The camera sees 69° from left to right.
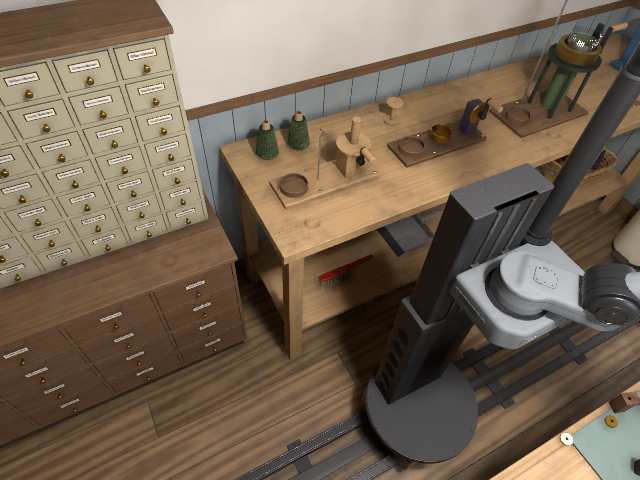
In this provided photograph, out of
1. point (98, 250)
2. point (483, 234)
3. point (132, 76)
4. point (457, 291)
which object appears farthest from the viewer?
point (98, 250)

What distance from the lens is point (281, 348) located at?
218.4 centimetres

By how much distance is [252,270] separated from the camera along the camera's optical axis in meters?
2.31

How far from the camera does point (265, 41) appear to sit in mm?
1557

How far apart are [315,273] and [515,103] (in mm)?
1159

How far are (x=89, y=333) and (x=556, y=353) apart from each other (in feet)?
6.72

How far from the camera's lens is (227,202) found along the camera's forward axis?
2.02 meters

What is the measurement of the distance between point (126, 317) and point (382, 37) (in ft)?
4.58

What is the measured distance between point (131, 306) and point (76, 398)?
22.02 inches

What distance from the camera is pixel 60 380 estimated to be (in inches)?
65.58

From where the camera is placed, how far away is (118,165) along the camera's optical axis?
4.511 ft

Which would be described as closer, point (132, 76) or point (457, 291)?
point (457, 291)

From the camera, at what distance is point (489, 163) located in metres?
1.78

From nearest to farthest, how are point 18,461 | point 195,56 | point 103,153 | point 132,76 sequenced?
1. point 132,76
2. point 103,153
3. point 195,56
4. point 18,461

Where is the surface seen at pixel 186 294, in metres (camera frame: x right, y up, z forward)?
(-0.478, -0.195, 1.653)

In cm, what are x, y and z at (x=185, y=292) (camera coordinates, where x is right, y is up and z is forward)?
(-47.8, -18.7, 164.1)

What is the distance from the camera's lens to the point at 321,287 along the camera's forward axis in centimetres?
211.2

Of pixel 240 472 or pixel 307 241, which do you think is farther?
pixel 240 472

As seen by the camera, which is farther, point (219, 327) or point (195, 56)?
point (219, 327)

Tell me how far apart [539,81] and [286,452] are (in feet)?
6.06

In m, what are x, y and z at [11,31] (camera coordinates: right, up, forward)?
(-0.735, 0.497, 1.100)

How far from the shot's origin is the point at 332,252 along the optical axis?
2.24 metres

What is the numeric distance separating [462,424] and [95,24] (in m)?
1.76
